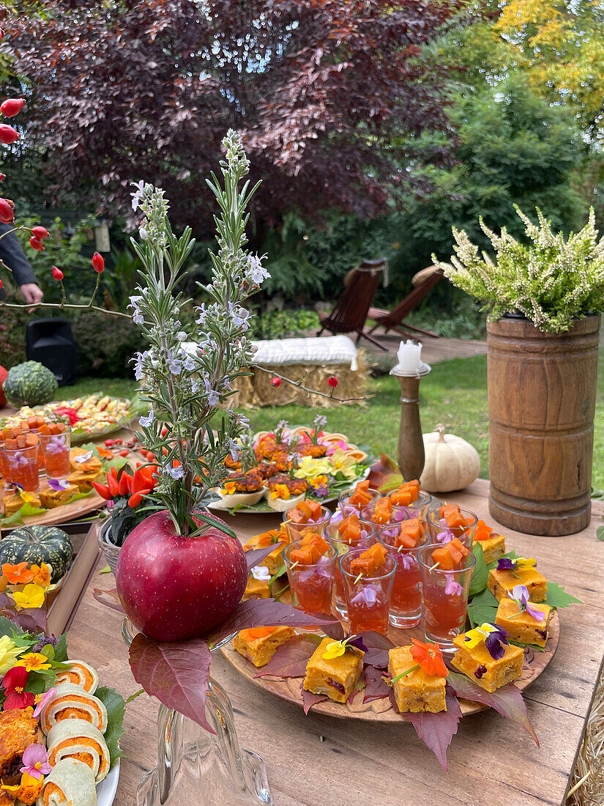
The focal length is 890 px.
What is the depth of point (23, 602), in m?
0.791
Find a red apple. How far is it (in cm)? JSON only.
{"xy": [178, 579], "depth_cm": 56.7}
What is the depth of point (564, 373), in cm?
101.7
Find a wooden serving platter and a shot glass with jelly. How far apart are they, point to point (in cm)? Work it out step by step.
Wooden serving platter: pixel (383, 704), depth: about 70.7 cm
Shot glass with jelly: pixel (445, 589), depth: about 76.0 cm
Difference in the image plane: about 9.9 cm
Depth difference = 76.0 - 70.7 = 5.3 cm
Straight-line distance = sqrt(difference in the image plane^2 + depth difference^2) = sqrt(9.9^2 + 5.3^2) = 11.2 cm
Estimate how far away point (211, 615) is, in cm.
58.5
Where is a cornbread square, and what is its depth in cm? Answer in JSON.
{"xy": [487, 664], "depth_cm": 71.1}
